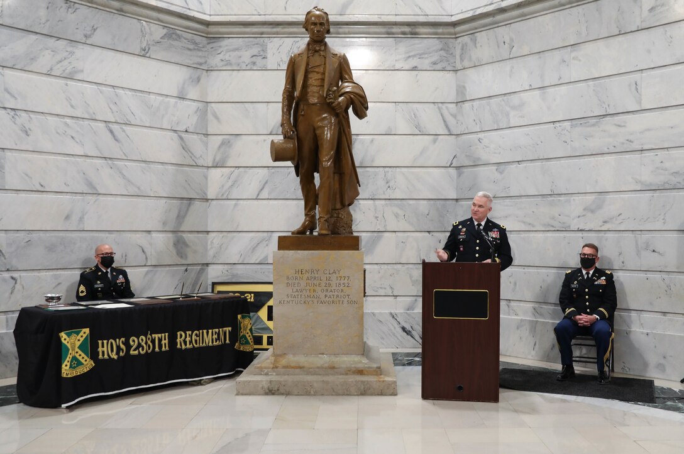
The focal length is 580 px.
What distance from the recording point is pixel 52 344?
5035mm

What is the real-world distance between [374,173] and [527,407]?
14.2 feet

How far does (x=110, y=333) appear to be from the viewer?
540cm

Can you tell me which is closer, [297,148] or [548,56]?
[297,148]

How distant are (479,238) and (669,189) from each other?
92.2 inches

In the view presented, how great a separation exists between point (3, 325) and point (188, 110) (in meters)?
3.75

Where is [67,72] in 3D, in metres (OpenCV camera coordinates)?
(-3.42, -1.92, 7.23)

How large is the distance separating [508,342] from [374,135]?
3501mm

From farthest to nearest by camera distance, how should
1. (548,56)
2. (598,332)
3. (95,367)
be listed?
(548,56), (598,332), (95,367)

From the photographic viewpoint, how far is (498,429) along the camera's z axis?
14.9 feet

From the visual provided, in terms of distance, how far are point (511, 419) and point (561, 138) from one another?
411 cm

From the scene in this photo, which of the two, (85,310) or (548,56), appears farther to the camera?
(548,56)

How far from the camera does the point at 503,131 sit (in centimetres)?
809

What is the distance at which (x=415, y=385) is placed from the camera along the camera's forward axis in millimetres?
5930

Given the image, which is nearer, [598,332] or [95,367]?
[95,367]

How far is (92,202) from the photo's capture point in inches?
295

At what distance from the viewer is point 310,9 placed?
340 inches

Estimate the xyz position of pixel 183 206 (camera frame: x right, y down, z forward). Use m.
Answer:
(-2.30, -0.30, 8.42)

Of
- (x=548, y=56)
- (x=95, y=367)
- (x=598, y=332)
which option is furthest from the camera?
(x=548, y=56)

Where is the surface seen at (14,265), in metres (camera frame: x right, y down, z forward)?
(-3.81, 0.45, 6.74)

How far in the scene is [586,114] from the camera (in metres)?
7.31

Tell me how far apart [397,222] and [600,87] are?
3215 mm

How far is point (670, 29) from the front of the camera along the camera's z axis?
6602 millimetres
